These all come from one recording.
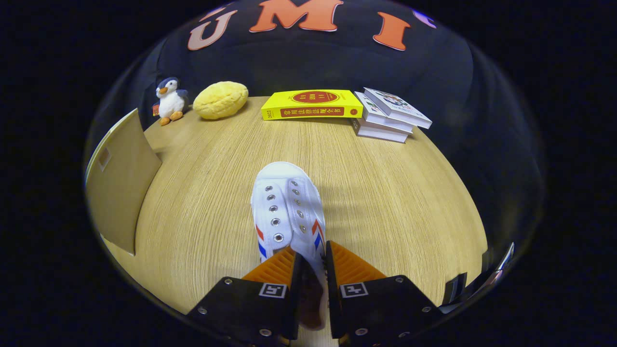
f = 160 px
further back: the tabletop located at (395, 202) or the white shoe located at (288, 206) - the tabletop
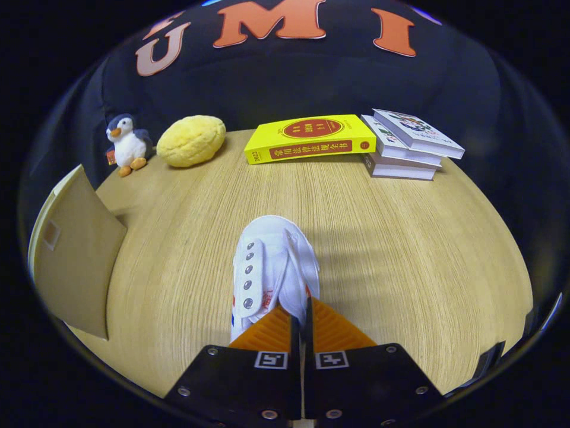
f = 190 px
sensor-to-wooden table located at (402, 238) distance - 23.9 cm
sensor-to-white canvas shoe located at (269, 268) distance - 14.5 cm
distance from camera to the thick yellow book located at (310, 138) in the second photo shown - 34.6 cm
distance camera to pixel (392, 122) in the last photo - 35.1 cm
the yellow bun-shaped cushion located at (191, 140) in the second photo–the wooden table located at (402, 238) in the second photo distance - 43.5 cm
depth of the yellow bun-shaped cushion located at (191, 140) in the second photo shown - 34.8 cm
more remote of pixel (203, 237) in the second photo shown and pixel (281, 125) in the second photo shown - pixel (281, 125) in the second photo shown
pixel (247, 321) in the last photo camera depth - 11.9 cm
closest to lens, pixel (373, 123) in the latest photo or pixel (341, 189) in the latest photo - pixel (341, 189) in the latest photo
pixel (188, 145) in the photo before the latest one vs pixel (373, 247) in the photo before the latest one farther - pixel (188, 145) in the photo before the latest one
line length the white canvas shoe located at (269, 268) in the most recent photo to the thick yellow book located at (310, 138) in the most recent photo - 29.9 cm
